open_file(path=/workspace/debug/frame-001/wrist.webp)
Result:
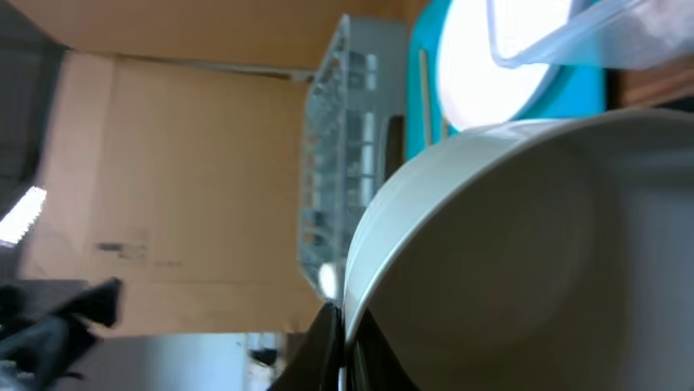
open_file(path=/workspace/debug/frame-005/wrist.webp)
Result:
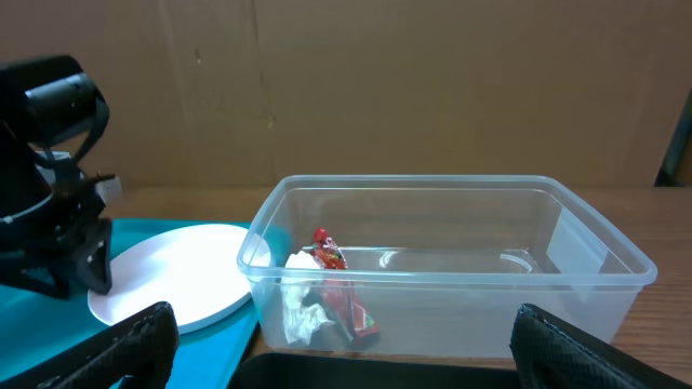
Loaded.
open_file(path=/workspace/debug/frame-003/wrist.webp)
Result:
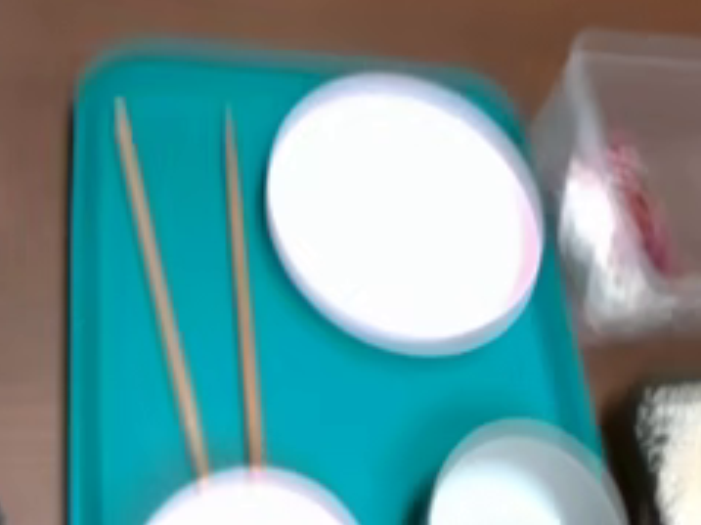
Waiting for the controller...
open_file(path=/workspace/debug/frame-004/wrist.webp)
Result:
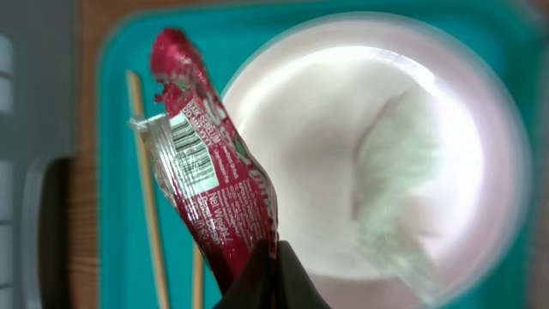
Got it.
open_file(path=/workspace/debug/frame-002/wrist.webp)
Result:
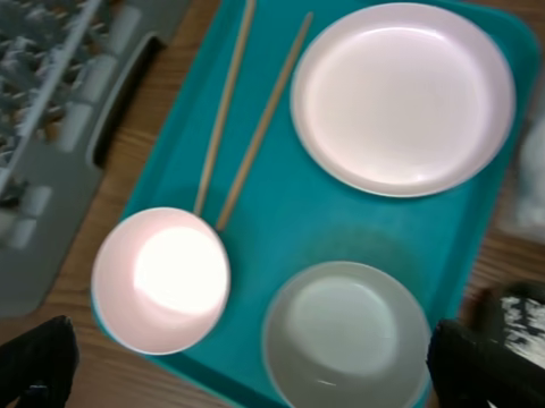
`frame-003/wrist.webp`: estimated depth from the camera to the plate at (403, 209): 61.3 centimeters
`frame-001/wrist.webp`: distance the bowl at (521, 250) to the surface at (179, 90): 114.5 centimeters
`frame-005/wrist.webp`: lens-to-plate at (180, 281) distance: 39.3 centimeters
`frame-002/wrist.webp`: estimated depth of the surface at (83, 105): 32.3 centimeters
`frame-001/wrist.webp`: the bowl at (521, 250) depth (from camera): 13.3 centimeters
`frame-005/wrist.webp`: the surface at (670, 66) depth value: 50.6 centimeters
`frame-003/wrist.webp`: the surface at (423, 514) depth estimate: 52.2 centimeters
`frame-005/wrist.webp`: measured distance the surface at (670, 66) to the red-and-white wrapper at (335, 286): 59.7 centimeters
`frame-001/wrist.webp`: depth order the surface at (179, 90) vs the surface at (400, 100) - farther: The surface at (179, 90)
